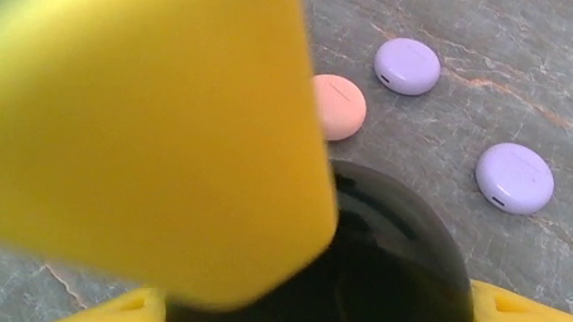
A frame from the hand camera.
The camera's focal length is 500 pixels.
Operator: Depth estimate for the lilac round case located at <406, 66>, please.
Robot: 14.0 inches, roughly.
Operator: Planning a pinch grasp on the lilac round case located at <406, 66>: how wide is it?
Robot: 1.9 inches
